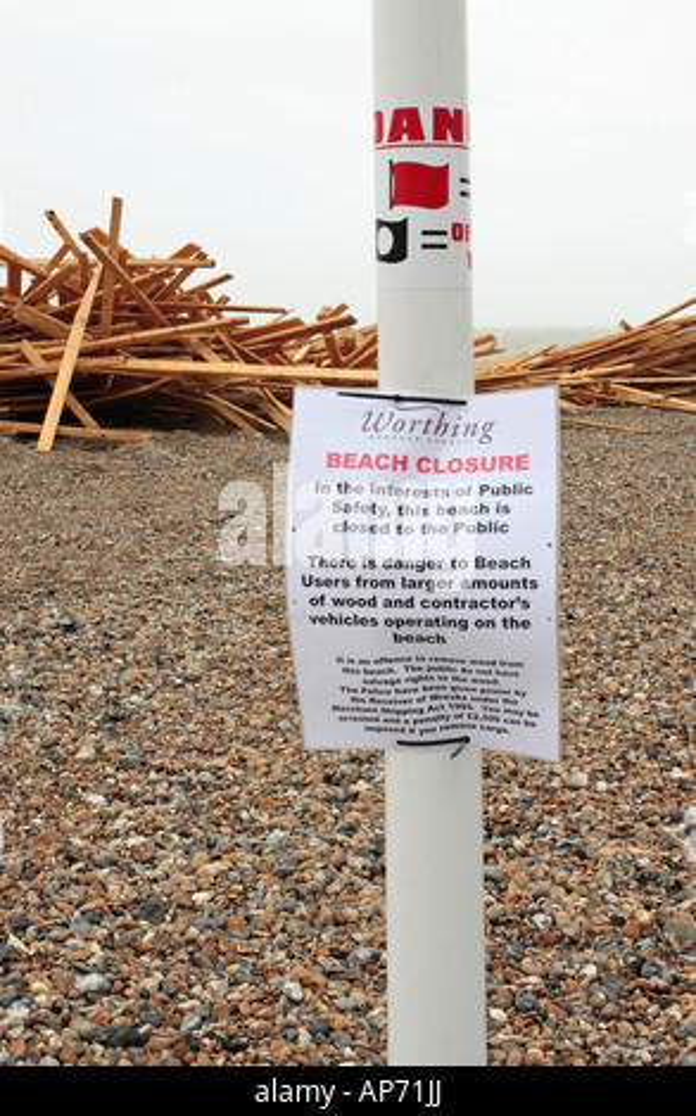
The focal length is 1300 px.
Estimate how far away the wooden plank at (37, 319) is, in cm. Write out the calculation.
Endpoints: (12, 307), (67, 335)
True size ~ 36.5 cm
Size in the image = sqrt((67 - 12)**2 + (335 - 307)**2) = 62 px
Distance from the camera = focal length * true size / size in the image = 1300 * 36.5 / 62 = 765.3 cm
